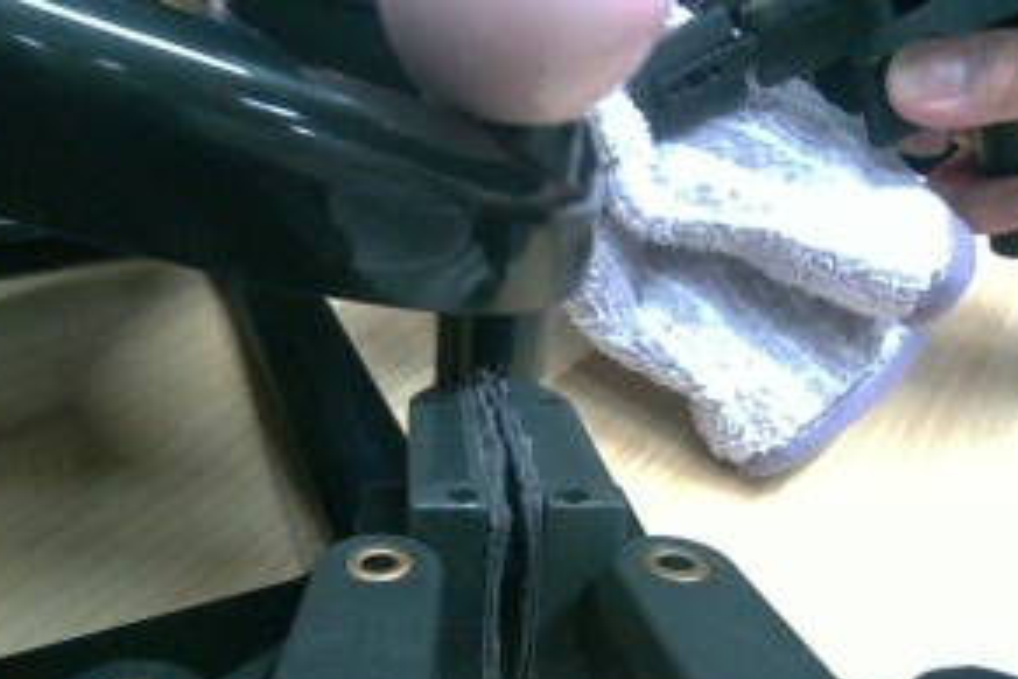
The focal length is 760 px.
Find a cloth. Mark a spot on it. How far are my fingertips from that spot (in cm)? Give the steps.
Where the fingertips would meet: pixel (477, 471), depth ≈ 11.4 cm
Cloth: pixel (781, 264), depth ≈ 17.9 cm
Ahead = object depth − fingertip depth = 17.9 − 11.4 = 6.5 cm
Right of the fingertips ≈ 7.8 cm
Down from the fingertips ≈ -4.5 cm
Total distance = √(ahead² + right² + down²) = √(6.5² + 7.8² + (-4.5)²) = 11.1 cm
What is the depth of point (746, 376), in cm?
19.7
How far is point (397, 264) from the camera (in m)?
0.08
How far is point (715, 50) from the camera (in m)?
0.19
